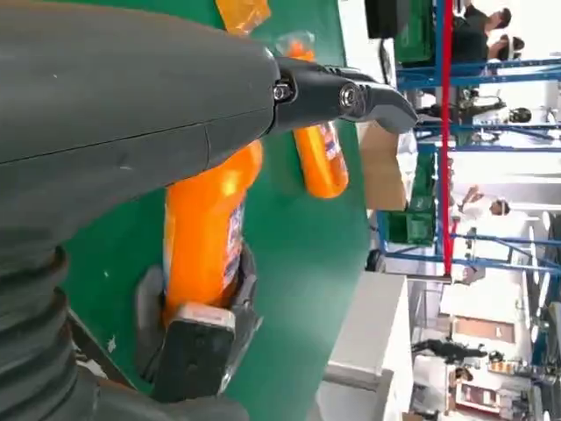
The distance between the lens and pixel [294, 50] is 24.2 inches.
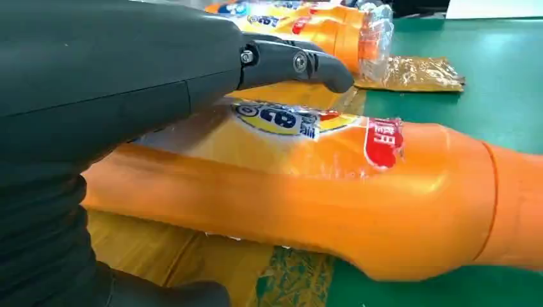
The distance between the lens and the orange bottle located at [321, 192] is 5.2 inches.
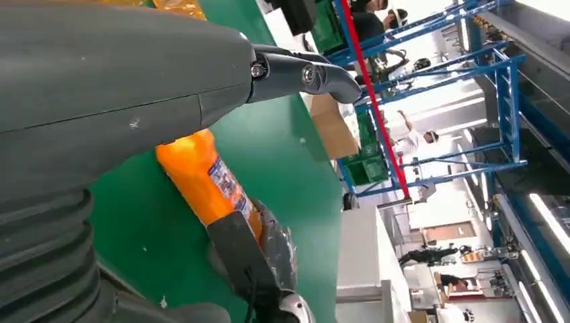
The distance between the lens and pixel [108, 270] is 12.1 inches.
